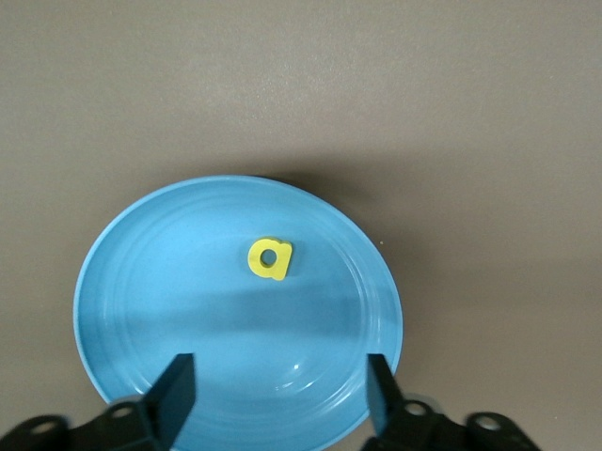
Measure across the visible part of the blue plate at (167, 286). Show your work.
Real size ~ 19.3 cm
Edge pixels: (74, 313), (401, 313)
Apparent size = 401 - 74 = 327 px
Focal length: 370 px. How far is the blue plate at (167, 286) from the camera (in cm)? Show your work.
Distance = focal length * real size / apparent size = 370 * 19.3 / 327 = 21.8 cm
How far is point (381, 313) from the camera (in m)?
0.221
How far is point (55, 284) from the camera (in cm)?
23.5
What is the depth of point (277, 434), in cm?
24.7
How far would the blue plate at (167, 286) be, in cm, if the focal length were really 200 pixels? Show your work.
Distance = focal length * real size / apparent size = 200 * 19.3 / 327 = 11.8 cm
